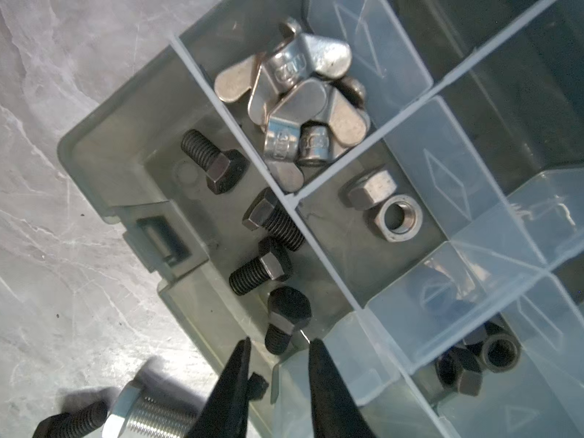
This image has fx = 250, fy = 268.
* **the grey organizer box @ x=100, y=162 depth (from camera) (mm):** 114
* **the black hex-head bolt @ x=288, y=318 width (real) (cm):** 2.0
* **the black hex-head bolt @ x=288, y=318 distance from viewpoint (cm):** 12.3
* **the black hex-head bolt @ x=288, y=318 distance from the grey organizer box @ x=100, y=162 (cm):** 11.3
